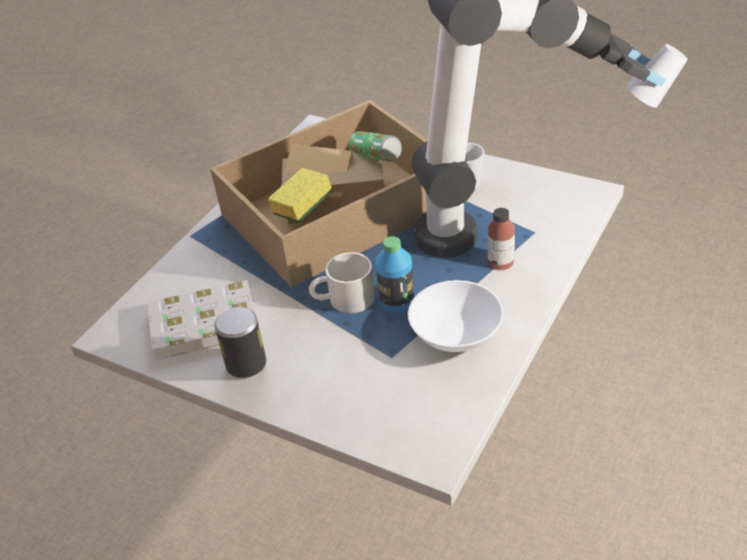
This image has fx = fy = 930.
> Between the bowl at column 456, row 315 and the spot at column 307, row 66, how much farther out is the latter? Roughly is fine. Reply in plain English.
Depth-wise, the spot at column 307, row 66 exceeds the bowl at column 456, row 315 by 8 ft.
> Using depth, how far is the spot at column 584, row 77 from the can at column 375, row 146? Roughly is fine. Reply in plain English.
From the spot at column 584, row 77 to the can at column 375, row 146 it is 8 ft.
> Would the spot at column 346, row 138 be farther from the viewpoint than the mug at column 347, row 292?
yes
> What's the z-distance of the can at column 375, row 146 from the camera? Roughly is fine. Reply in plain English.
The can at column 375, row 146 lies at roughly 6 ft from the camera.
